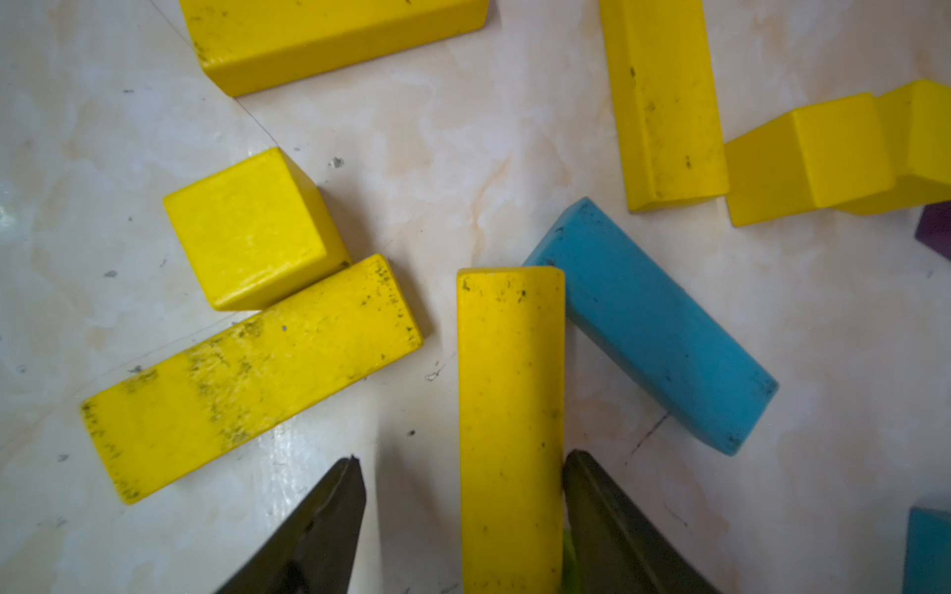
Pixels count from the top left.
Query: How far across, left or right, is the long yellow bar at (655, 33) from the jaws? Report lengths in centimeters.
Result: Close to 6cm to the right.
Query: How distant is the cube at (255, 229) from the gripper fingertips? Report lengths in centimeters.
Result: 8cm.
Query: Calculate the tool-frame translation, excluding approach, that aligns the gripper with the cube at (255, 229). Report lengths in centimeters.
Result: Move the gripper 5cm to the left and 6cm up.
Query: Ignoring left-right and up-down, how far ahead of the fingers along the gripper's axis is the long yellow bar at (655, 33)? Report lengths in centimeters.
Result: 7cm forward.
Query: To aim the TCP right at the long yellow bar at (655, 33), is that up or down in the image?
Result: That's a move up.
